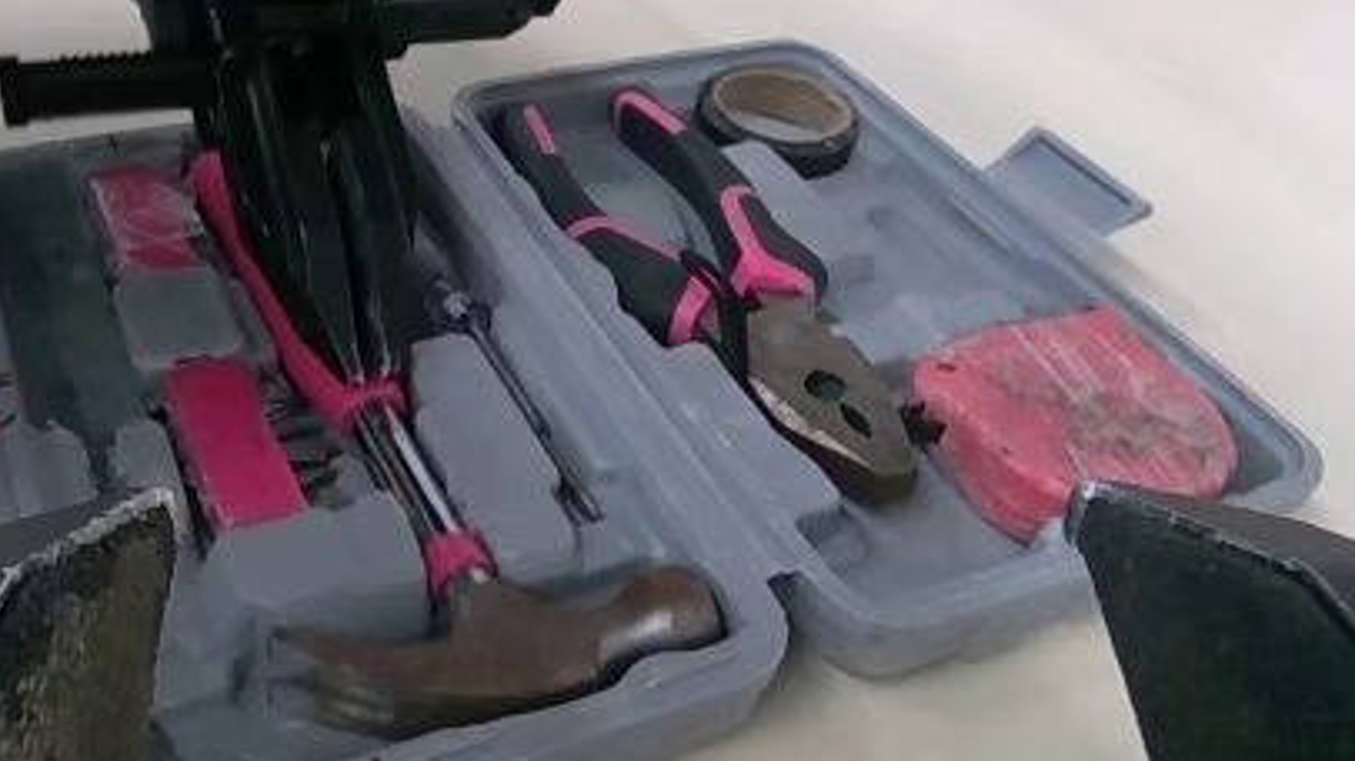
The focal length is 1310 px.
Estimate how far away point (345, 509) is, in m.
0.235
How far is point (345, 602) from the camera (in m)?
0.222
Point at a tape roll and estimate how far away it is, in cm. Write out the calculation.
Location: (779, 108)
Edges: (707, 87), (854, 144)
Size in the image = sqrt((854 - 707)^2 + (144 - 87)^2) = 158 px
Actual size: about 4.3 cm
Depth = focal length * actual size / size in the image = 1310 * 4.3 / 158 = 35.7 cm
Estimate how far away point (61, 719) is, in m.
0.076
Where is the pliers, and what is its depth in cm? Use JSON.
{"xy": [742, 302], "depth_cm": 28.2}
